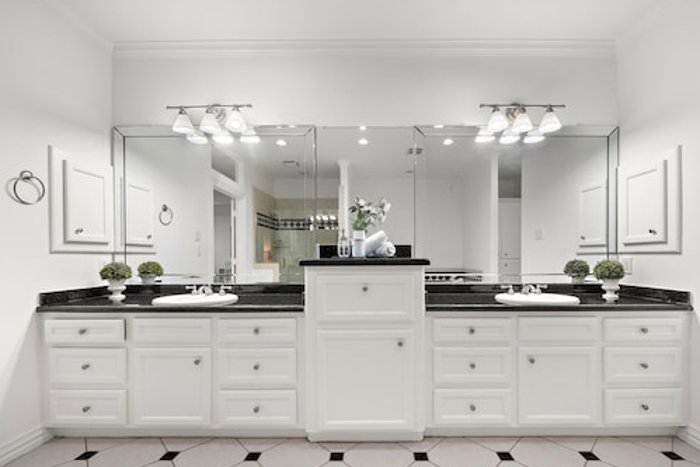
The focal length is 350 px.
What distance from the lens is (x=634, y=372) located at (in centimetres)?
189

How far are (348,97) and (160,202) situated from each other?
165cm

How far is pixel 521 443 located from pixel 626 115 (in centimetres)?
241

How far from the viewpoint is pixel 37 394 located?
2.13 metres

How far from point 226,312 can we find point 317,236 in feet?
2.87

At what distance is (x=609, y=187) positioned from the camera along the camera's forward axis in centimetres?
254

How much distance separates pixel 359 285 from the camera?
1.97 m

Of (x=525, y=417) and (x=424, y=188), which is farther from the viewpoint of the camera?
(x=424, y=188)

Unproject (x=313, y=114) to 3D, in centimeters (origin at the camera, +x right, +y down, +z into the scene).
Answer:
(-26, -89, 272)

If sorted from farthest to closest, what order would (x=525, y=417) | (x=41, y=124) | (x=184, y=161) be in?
(x=184, y=161)
(x=41, y=124)
(x=525, y=417)

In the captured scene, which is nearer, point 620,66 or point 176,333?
point 176,333

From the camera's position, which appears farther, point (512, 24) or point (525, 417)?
point (512, 24)

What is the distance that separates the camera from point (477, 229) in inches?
102

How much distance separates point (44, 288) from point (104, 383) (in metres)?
0.69

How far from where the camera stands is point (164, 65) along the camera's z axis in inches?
111

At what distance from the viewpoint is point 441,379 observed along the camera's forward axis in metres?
1.96

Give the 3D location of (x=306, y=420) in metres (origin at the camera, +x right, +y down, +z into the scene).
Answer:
(-0.24, 1.09, 1.97)

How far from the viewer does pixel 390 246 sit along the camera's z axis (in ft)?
7.19

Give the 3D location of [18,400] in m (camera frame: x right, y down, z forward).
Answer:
(-1.85, 0.95, 2.03)

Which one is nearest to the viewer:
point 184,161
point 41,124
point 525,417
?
point 525,417

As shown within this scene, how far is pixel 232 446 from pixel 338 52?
9.02ft

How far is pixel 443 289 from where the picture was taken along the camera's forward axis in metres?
2.57

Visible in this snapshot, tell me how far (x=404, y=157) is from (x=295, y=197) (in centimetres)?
88
